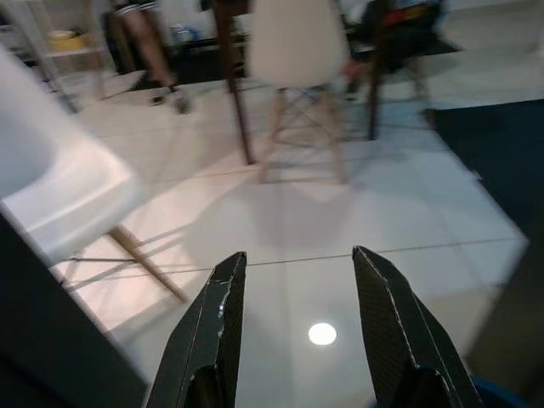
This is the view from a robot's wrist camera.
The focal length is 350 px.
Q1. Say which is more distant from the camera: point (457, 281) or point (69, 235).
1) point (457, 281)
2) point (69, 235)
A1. 1) point (457, 281)

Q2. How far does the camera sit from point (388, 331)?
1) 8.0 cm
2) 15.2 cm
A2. 1) 8.0 cm

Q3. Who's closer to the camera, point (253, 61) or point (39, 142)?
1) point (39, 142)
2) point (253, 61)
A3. 1) point (39, 142)

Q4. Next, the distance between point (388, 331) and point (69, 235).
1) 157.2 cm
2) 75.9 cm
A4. 2) 75.9 cm

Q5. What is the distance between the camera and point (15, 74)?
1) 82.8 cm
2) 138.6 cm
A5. 1) 82.8 cm

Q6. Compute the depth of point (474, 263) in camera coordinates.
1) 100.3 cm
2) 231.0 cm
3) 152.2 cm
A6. 1) 100.3 cm

